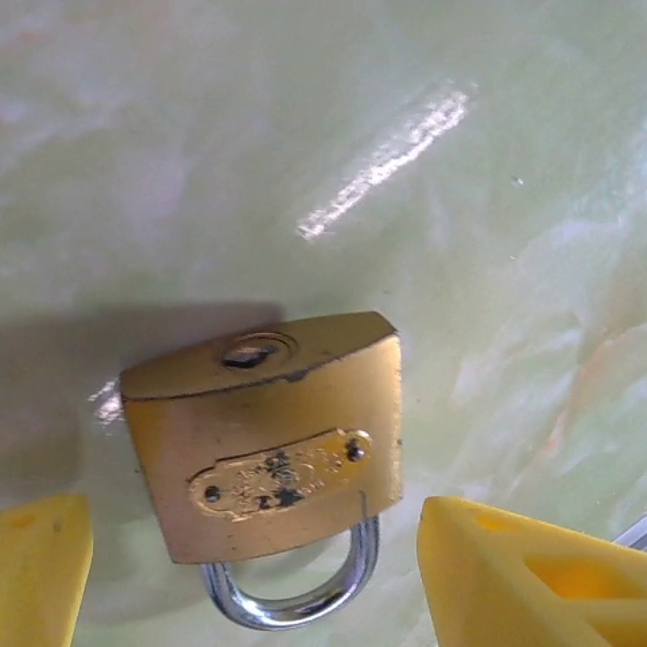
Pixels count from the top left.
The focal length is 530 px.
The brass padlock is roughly 43 mm across.
